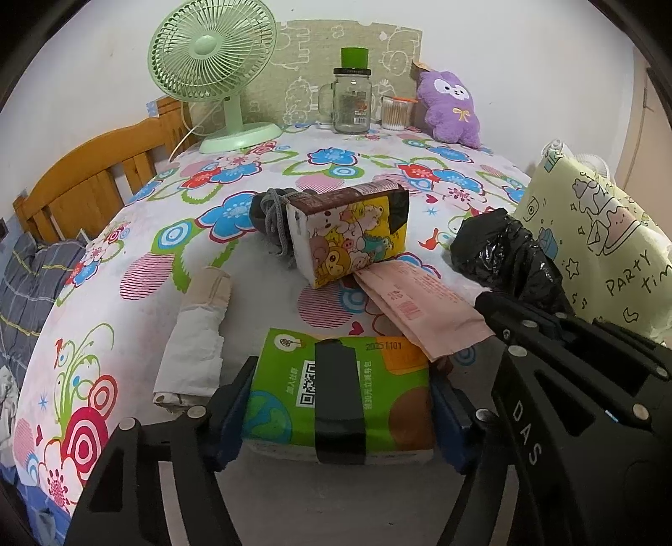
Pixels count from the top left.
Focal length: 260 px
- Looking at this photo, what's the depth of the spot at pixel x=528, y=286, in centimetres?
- 12.4 cm
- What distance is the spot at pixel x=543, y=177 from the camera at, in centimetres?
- 13.9 cm
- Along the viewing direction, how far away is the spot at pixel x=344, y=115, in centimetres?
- 40.8 cm
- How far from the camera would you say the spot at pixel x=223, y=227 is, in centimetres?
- 21.2 cm
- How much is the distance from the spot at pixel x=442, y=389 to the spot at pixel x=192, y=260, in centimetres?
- 19.2 cm
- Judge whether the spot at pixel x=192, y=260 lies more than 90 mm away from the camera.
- Yes
